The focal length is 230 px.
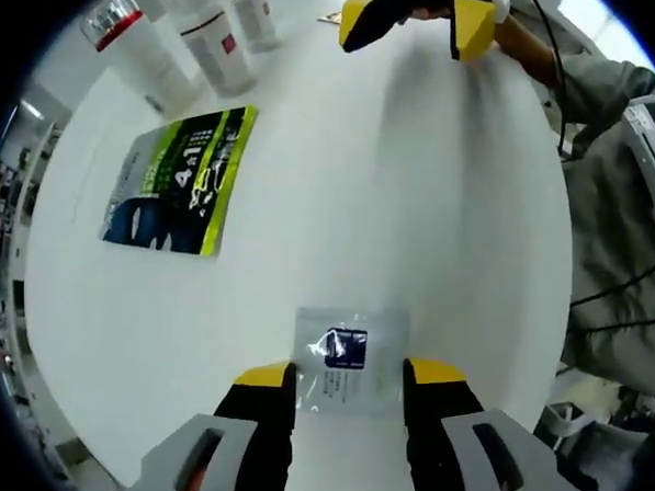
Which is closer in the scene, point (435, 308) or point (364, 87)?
point (435, 308)

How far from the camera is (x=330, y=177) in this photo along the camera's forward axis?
0.449ft

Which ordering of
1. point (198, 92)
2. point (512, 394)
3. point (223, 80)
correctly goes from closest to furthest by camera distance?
point (512, 394), point (223, 80), point (198, 92)

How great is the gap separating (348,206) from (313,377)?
10.0cm

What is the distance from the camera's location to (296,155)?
142 millimetres

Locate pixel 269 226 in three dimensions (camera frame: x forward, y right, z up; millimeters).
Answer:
(134, -34, 11)

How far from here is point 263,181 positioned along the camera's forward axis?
14.0 centimetres

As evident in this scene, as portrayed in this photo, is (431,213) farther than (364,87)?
No

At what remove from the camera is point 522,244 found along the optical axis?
4.70 inches

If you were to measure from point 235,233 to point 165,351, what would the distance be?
10.2cm

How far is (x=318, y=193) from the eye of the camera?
5.33 inches

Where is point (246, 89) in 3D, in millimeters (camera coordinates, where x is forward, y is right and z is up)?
(162, -73, 138)

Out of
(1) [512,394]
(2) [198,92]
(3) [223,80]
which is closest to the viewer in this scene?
(1) [512,394]

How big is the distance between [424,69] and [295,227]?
0.610 feet

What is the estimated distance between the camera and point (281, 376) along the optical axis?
8.5cm

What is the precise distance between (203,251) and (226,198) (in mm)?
36

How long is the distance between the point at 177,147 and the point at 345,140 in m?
0.137

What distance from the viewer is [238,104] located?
158 mm

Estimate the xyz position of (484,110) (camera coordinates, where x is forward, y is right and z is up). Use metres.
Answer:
(0.142, 0.133, 0.121)

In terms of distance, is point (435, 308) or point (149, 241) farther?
point (149, 241)

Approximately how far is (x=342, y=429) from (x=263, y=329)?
0.256ft

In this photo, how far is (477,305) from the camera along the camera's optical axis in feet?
0.378

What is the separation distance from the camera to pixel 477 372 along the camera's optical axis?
107 millimetres
